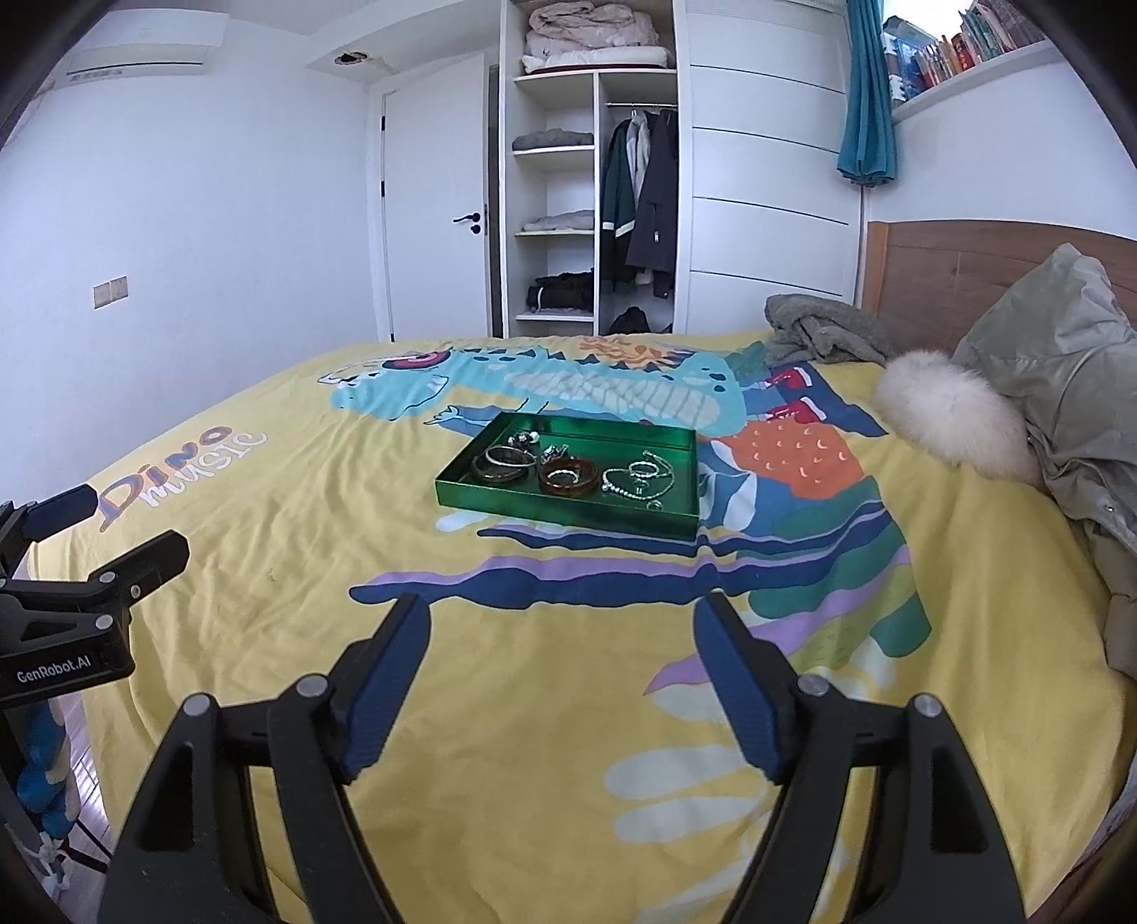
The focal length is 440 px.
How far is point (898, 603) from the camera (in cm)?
26.3
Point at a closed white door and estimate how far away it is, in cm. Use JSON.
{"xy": [434, 214], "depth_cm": 202.0}
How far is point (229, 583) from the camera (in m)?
0.368
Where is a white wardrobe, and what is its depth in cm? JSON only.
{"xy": [768, 164], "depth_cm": 117.7}
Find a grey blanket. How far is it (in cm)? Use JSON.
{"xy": [818, 331], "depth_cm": 76.2}
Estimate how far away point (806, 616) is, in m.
0.325
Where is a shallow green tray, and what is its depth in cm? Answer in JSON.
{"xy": [498, 498], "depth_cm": 48.4}
